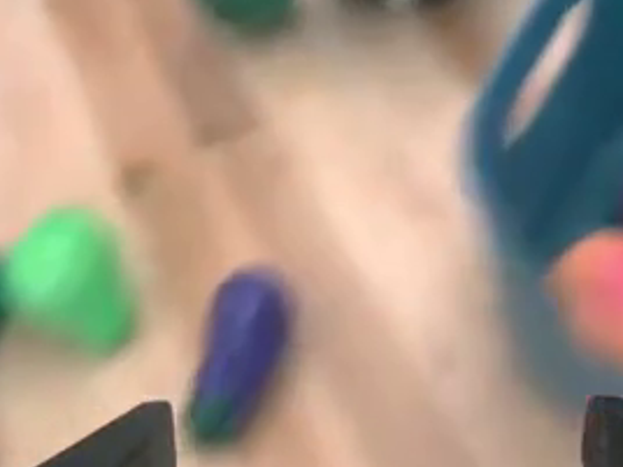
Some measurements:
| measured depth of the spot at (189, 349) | 12.8 inches |
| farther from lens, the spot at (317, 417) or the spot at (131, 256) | the spot at (131, 256) |
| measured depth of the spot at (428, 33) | 16.1 inches |
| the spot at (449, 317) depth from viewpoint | 12.4 inches |
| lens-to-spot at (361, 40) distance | 16.3 inches |
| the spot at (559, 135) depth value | 11.5 inches |
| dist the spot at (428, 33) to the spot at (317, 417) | 8.6 inches |
